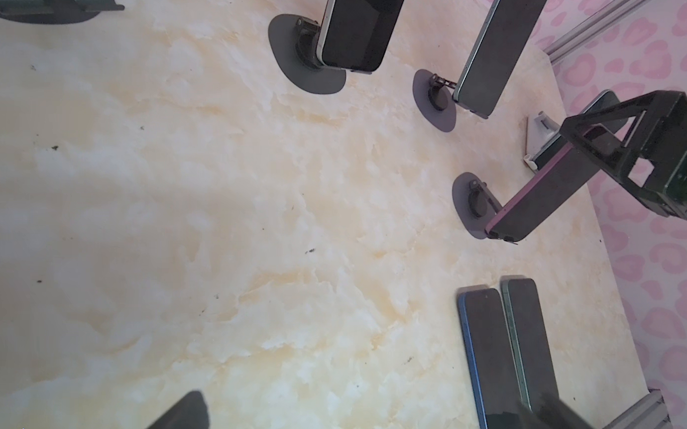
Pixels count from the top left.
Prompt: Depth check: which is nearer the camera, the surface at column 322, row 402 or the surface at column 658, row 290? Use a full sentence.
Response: When the surface at column 322, row 402 and the surface at column 658, row 290 are compared by distance to the camera, the closer is the surface at column 322, row 402.

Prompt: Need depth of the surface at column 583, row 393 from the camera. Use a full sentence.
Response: From the viewpoint of this photo, the surface at column 583, row 393 is 44.4 centimeters away.

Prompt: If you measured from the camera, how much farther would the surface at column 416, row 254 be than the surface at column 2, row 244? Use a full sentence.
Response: The distance from the camera to the surface at column 416, row 254 minus the distance to the surface at column 2, row 244 comes out to 16.0 centimeters.

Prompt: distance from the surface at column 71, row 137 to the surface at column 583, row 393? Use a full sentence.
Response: As the crow flies, the surface at column 71, row 137 to the surface at column 583, row 393 is 62.1 centimeters.

